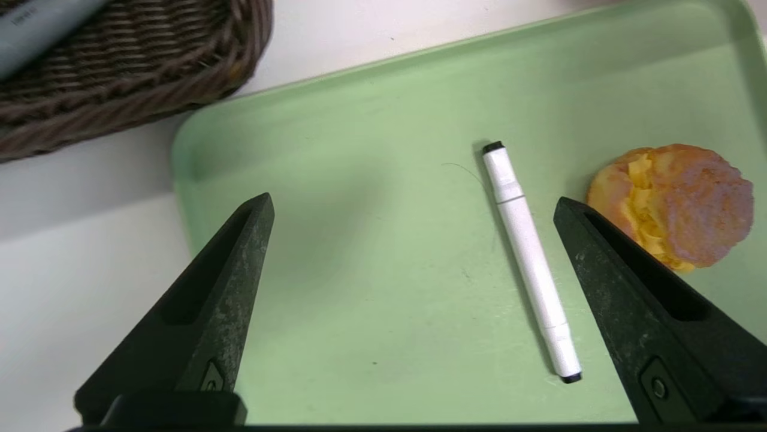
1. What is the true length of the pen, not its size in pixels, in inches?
6.0 in.
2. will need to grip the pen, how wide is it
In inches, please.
0.7 in.
